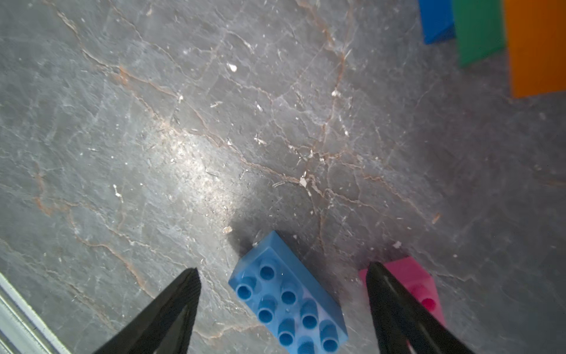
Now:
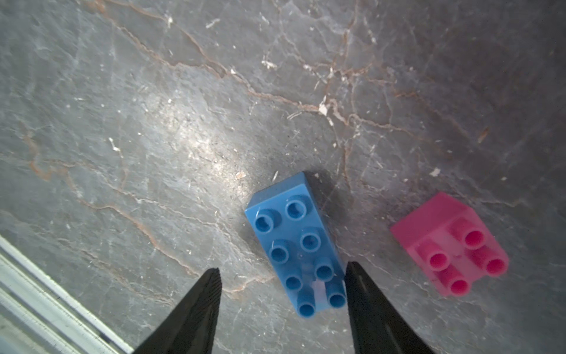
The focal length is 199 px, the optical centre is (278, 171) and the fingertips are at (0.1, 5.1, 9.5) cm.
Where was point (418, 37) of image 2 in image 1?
[382, 135]
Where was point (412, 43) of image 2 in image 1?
[377, 139]
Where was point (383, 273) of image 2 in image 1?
[351, 331]
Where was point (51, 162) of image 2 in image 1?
[56, 200]
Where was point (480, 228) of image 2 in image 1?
[434, 297]
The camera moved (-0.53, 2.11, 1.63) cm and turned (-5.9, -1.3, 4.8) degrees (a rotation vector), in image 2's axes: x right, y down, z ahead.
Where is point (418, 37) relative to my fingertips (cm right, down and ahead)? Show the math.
Match in image 1: (382, 135)
Lens distortion: small, but non-square pixels can throw off triangulation
Depth ≈ 8.7 cm
Right of the camera ≈ 6.2 cm
Down from the camera ≈ -5.5 cm
Offset = (right, down, depth) − fingertips = (6.2, -5.5, 8.7) − (0.1, 5.1, 9.5) = (6.1, -10.6, -0.8) cm
Between the fingers? no
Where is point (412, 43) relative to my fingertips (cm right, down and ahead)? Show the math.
Match in image 1: (377, 139)
Lens distortion: small, but non-square pixels can throw off triangulation
Depth ≈ 8.8 cm
Right of the camera ≈ 6.0 cm
Down from the camera ≈ -5.3 cm
Offset = (right, down, depth) − fingertips = (6.0, -5.3, 8.8) − (0.1, 5.1, 9.5) = (5.9, -10.4, -0.7) cm
Between the fingers? no
